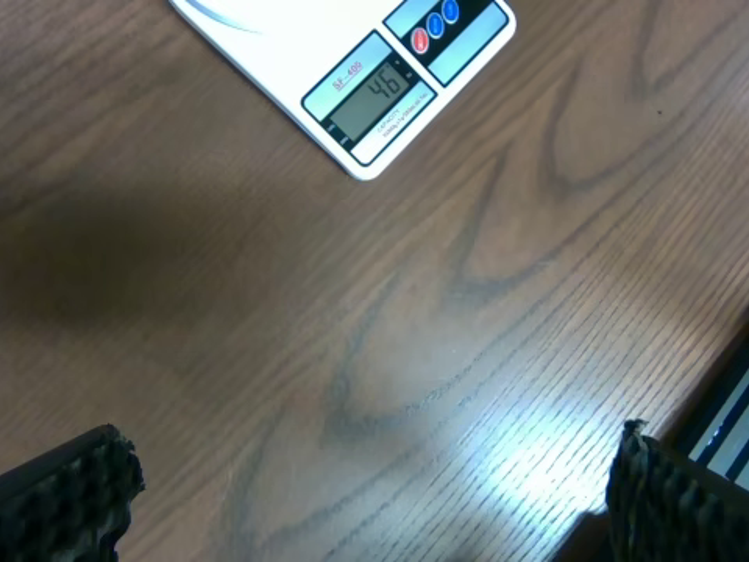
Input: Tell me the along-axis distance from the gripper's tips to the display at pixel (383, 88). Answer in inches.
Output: 10.1 in.
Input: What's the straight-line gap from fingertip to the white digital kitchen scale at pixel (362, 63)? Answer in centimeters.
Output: 26.8 cm.
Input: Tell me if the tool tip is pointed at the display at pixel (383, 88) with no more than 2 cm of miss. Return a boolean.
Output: False
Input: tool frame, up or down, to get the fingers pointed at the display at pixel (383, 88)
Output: Up.
